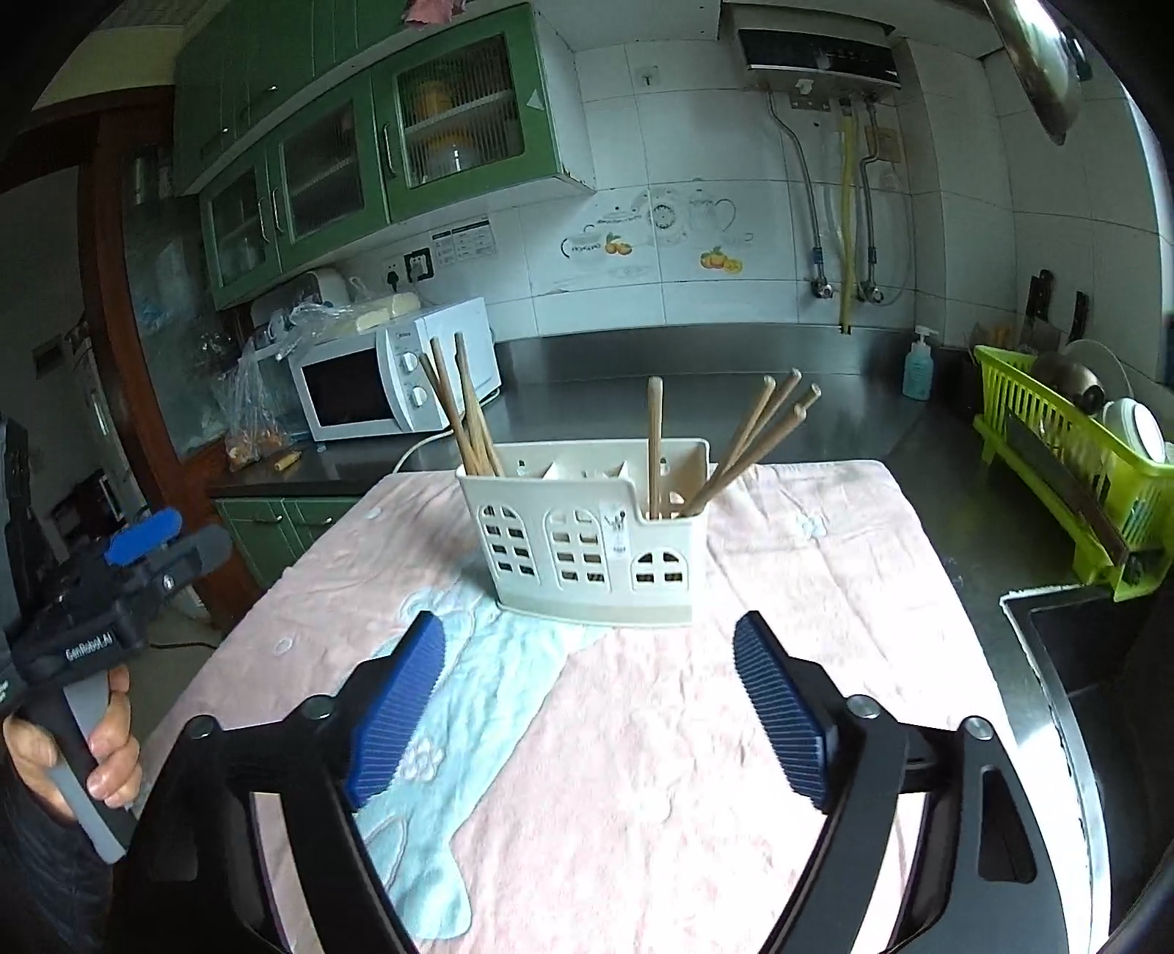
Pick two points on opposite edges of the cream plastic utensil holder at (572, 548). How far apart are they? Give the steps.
True size ~ 15.5 cm
Opposite edges: (580, 441), (584, 621)
Apparent size = sqrt((584 - 580)**2 + (621 - 441)**2) = 180 px
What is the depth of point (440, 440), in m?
0.871
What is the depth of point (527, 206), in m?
0.951
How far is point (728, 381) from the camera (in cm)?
98.6
